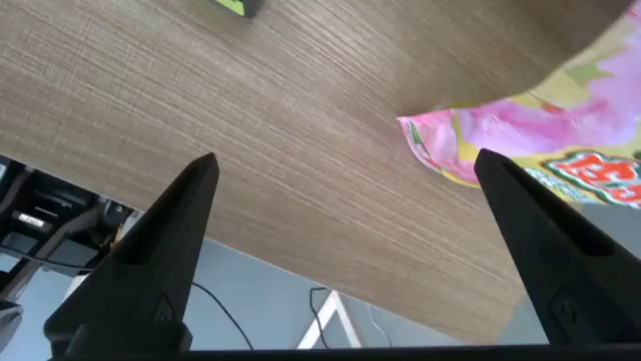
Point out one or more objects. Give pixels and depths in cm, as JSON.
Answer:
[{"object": "pouch", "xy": [542, 130], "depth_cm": 14.1}]

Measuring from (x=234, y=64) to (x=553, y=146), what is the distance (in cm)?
19.9

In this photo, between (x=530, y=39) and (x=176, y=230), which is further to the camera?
(x=530, y=39)

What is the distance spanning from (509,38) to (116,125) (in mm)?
312

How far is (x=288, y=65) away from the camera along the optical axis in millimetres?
241

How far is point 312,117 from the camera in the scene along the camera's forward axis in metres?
0.25

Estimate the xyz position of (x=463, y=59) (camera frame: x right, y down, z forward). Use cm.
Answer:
(11.7, -9.5, 26.8)

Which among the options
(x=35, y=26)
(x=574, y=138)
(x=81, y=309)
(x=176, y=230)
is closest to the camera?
(x=81, y=309)

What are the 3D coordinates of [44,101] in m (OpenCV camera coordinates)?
(-0.182, -0.049, 0.215)

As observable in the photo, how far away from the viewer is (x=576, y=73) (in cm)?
11.4

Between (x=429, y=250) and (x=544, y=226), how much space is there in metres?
0.23

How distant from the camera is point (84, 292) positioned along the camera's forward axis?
66 mm

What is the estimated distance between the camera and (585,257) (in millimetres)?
72

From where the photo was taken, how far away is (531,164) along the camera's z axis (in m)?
0.17

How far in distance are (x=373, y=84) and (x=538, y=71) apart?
152 millimetres

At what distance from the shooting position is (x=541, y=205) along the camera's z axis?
0.09 m

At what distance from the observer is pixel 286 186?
0.862ft
